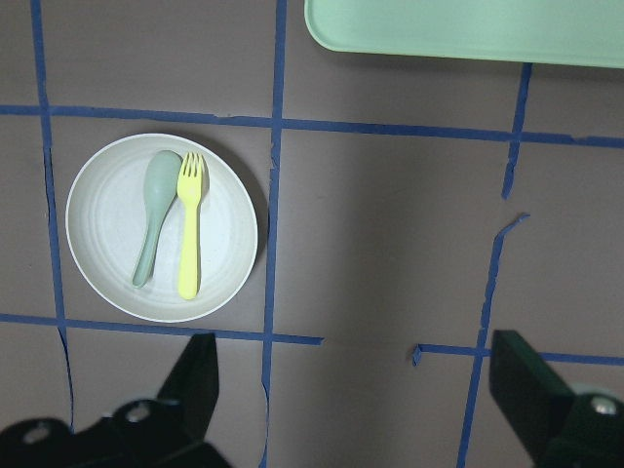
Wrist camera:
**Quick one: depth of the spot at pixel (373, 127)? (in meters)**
roughly 0.453m

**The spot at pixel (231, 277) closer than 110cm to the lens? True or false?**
true

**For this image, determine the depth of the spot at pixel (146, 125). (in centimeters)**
roughly 46.4cm

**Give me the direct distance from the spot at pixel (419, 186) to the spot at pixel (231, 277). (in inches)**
roughly 8.6in

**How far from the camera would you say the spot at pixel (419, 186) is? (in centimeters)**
roughly 46.6cm

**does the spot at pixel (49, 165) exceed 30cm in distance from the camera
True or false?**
true

